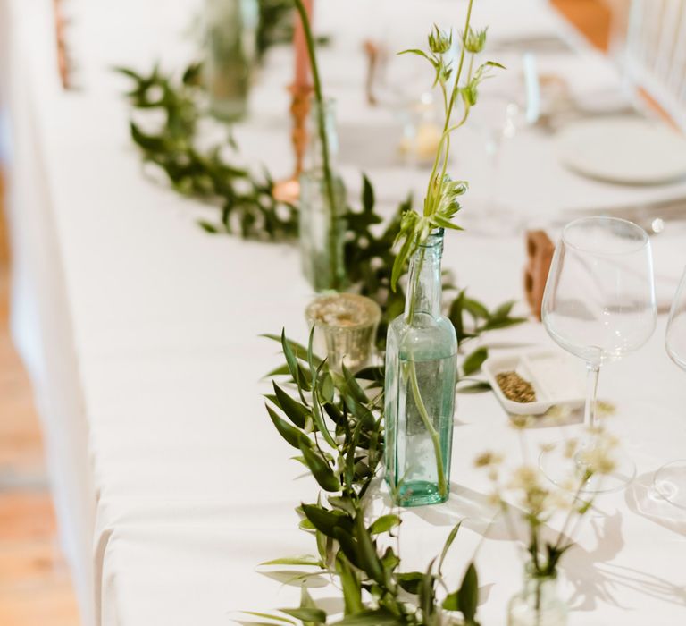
| bigger object the small glass bottle vase near (420, 387) | the small white dish near (543, 380) | The small glass bottle vase. |
| the wine glass near (598, 317) max extent | 20 cm. |
| the wine glass near (598, 317) z distance from camera | 113 cm. |
| the wine glass near (598, 317) span across | 8 cm. |
